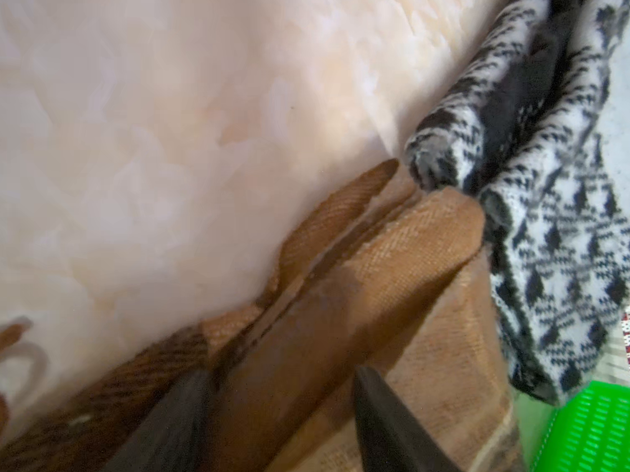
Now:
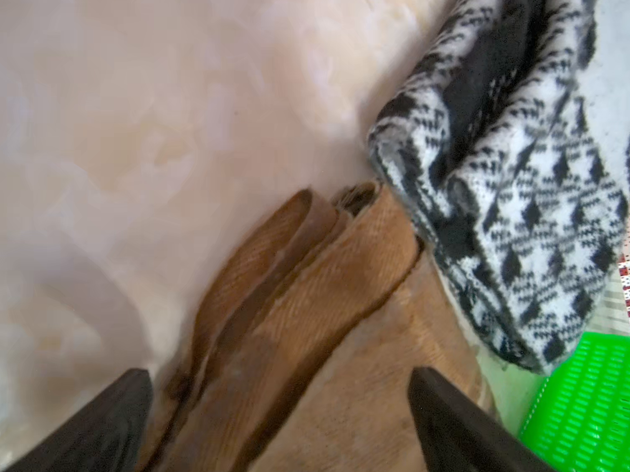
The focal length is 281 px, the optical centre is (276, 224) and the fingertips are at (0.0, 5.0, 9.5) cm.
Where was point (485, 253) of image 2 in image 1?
[512, 269]
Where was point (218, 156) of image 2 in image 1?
[276, 145]
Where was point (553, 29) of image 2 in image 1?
[577, 67]
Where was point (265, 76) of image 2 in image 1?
[320, 77]
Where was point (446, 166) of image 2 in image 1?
[477, 183]
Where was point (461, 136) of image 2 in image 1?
[493, 155]
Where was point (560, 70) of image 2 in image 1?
[586, 103]
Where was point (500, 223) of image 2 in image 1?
[527, 241]
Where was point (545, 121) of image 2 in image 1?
[572, 148]
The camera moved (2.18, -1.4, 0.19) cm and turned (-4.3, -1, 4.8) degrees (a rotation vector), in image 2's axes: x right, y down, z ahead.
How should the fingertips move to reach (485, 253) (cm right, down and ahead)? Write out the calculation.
In image 1: (512, 269)
Lens distortion: small
With the camera's turn undone = (512, 269) rotated by (4.3, 1, -4.8) degrees = (521, 228)
Disparity in x = 521 - 485 = 36 px
Pixels from centre = 521 - 276 = 245 px
Depth = (focal length × move right - pixels from centre × move ahead) / disparity = (281 × 2.18 - 245 × 0.19) / 36 = (612.58 - 46.55) / 36 = 566.03 / 36 = 15.7 cm
Right of the camera = (x - centre x) × depth / focal length = (485 - 276) × 15.7 / 281 = 11.7 cm
Down from the camera = (y - centre y) × depth / focal length = (253 - 224) × 15.7 / 281 = 1.6 cm
Offset = (right, down, depth) - fingertips = (11.7, 1.6, 15.7) - (0.0, 5.0, 9.5) = (11.7, -3.4, 6.2) cm
Is that point where the fingertips would close? no
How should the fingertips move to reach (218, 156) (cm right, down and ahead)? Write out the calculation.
In image 1: (276, 145)
Lens distortion: small
With the camera's turn undone = (276, 145) rotated by (4.3, 1, -4.8) degrees = (273, 122)
Disparity in x = 273 - 218 = 55 px
Pixels from centre = 273 - 276 = -3 px
Depth = (focal length × move right - pixels from centre × move ahead) / disparity = (281 × 2.18 - (-3) × 0.19) / 55 = (612.58 - (-0.57)) / 55 = 613.15 / 55 = 11.1 cm
Right of the camera ≈ -2.3 cm
Down from the camera ≈ -2.5 cm
Offset = (right, down, depth) - fingertips = (-2.3, -2.5, 11.1) - (0.0, 5.0, 9.5) = (-2.3, -7.5, 1.6) cm
Is that point where the fingertips would close? no
